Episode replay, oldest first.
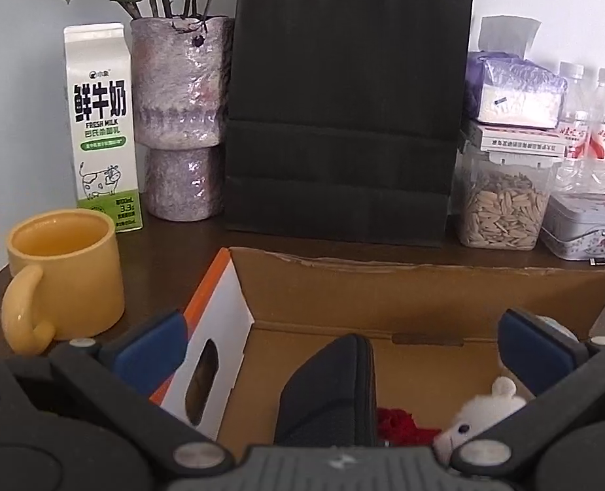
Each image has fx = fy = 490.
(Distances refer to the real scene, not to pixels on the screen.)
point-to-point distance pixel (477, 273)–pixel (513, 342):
24.6 cm
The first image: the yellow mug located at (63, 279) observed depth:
33.4 cm
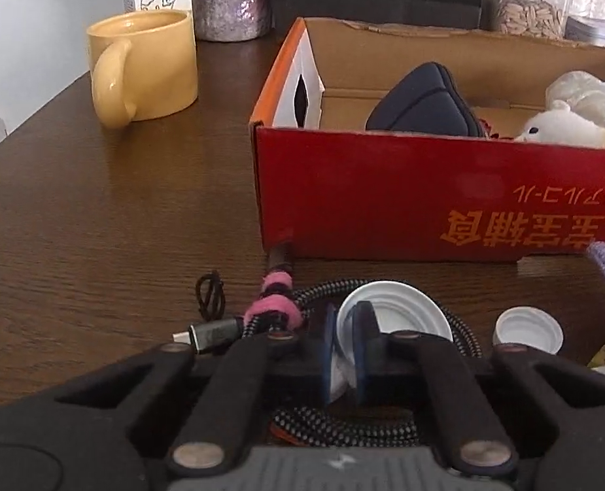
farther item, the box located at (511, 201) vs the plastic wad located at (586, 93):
the plastic wad
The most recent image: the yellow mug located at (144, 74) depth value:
35.9 cm
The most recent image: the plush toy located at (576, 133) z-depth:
25.7 cm
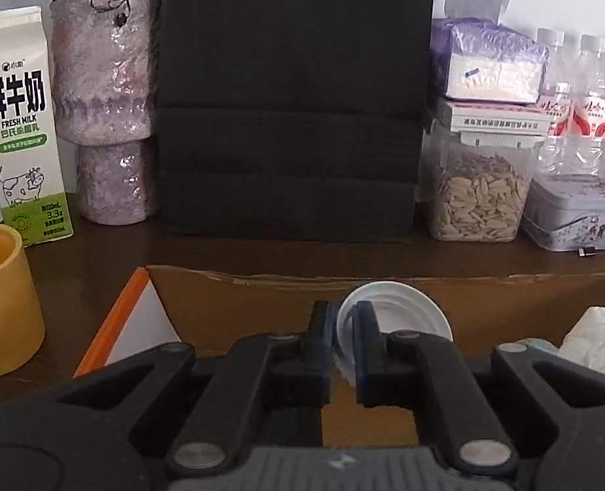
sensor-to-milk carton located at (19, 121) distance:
39.8 cm
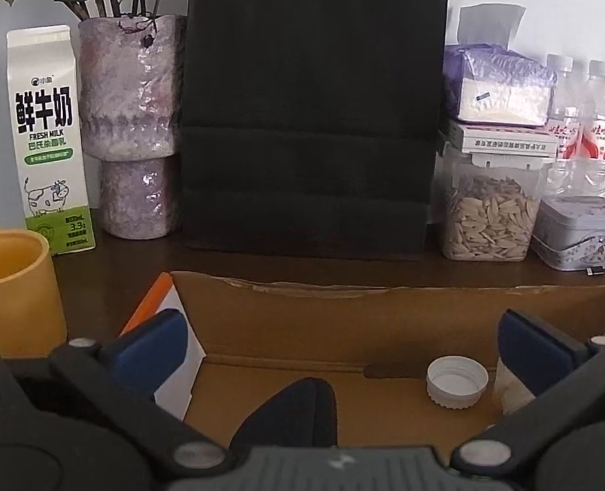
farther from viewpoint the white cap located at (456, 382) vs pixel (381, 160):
pixel (381, 160)
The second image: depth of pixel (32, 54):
71.9 cm
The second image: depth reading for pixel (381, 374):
9.6 cm
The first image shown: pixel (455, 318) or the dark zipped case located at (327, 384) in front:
the dark zipped case located at (327, 384)
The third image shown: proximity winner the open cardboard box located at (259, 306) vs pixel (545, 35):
the open cardboard box located at (259, 306)
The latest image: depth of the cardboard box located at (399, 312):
31.4 cm
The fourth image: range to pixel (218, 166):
48.9 cm
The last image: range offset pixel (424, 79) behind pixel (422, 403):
12.4 cm
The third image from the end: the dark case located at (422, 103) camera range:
26.4 cm
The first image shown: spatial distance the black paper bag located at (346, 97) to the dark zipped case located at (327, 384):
34.0 cm
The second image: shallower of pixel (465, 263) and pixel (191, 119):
pixel (465, 263)
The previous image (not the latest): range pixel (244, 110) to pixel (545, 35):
34.9 cm
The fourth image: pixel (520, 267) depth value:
49.1 cm
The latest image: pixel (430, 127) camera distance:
44.6 cm
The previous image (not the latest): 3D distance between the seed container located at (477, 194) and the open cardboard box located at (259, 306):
26.9 cm
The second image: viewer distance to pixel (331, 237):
23.4 cm
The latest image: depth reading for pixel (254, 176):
48.9 cm
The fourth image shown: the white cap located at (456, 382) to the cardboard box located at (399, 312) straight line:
6.0 cm
